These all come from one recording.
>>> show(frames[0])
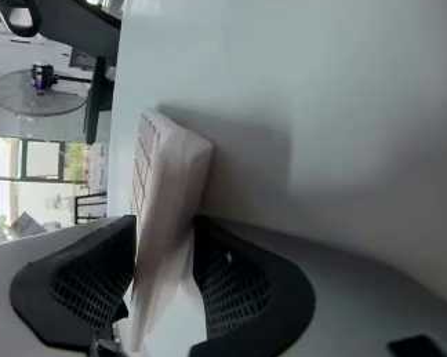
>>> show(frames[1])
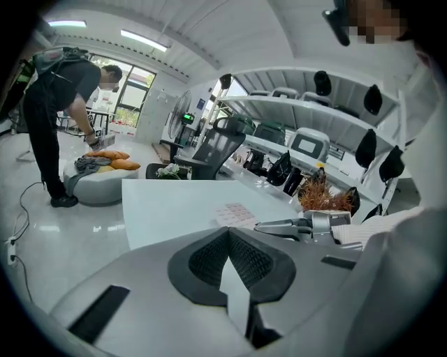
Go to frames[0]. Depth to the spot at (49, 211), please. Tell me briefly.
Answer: 328.7 cm or so.
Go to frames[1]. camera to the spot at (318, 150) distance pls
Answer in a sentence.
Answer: Its depth is about 60.1 cm.
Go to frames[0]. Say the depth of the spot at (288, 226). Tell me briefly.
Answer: Roughly 8.2 cm from the viewpoint.
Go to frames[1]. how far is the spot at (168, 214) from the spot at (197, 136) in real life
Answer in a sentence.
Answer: They're about 473.4 cm apart.
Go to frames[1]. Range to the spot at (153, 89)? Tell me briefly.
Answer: Looks like 234.7 cm.
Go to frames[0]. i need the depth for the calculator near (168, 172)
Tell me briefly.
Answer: Close to 9.5 cm.
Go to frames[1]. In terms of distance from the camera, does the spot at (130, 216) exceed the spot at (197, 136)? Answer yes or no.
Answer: no
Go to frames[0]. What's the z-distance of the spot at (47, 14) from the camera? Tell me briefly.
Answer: Looks like 39.4 cm.
